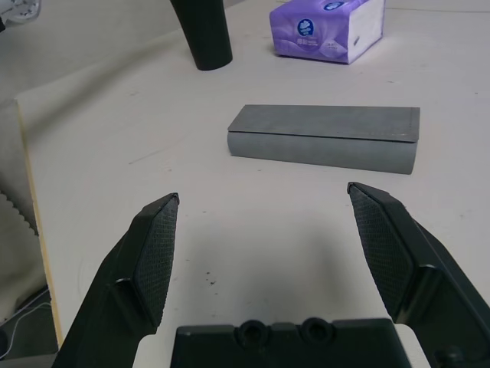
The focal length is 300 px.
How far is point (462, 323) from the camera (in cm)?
6.8
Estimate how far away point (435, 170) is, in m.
0.221
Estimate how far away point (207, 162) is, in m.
0.292
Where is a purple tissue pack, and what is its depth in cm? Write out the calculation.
Location: (320, 30)
Edge pixels: (272, 31), (382, 31)
Size in the image = 382 - 272 = 110 px
True size ≈ 14.7 cm
Distance from the camera = focal length · true size / size in the image = 300 · 14.7 / 110 = 40.1 cm
